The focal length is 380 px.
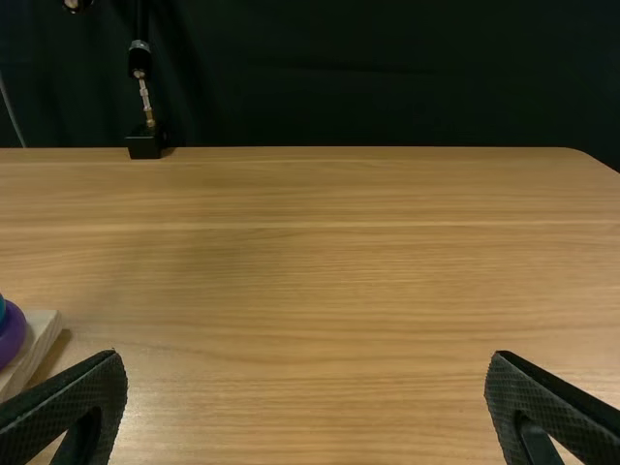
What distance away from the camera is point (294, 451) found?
0.219 metres

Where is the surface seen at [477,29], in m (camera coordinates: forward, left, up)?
(0.611, -0.285, 0.337)

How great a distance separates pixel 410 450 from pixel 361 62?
60.0 centimetres

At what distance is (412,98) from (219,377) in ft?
1.952

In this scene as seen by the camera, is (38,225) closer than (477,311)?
No

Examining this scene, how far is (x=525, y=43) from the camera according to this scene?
620 millimetres

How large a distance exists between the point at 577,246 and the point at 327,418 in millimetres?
327

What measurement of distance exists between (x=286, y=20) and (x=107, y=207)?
41.3 cm

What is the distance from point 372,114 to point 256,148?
239mm

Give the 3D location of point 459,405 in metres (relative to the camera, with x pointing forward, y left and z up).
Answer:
(0.244, -0.102, -0.112)

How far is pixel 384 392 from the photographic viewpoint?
0.251 m

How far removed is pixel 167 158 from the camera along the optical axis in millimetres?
566

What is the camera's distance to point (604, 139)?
0.707 m

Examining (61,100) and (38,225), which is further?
(61,100)

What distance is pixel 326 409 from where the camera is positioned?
241 millimetres

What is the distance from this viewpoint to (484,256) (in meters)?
0.373

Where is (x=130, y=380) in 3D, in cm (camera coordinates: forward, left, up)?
(25.7, 12.0, -10.1)

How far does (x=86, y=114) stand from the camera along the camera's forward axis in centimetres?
68.7

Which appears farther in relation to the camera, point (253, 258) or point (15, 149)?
point (15, 149)

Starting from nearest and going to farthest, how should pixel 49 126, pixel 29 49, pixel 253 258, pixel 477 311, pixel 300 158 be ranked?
pixel 477 311, pixel 253 258, pixel 300 158, pixel 29 49, pixel 49 126

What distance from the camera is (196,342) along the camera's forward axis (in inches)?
11.20

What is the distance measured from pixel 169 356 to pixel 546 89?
2.429 ft

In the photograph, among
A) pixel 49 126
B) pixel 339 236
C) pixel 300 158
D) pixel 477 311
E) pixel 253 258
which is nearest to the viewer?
pixel 477 311
